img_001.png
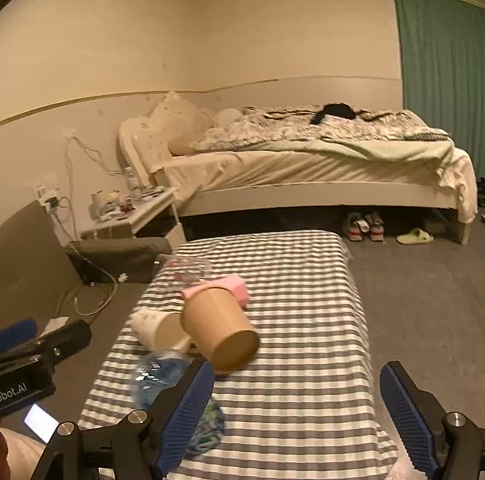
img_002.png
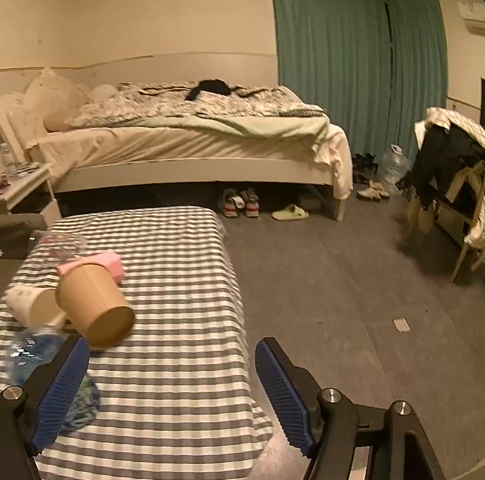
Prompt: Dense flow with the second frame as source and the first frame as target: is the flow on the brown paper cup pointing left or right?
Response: right

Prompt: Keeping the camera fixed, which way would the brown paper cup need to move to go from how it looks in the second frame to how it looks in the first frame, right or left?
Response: right

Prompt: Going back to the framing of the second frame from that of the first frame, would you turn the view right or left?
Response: right

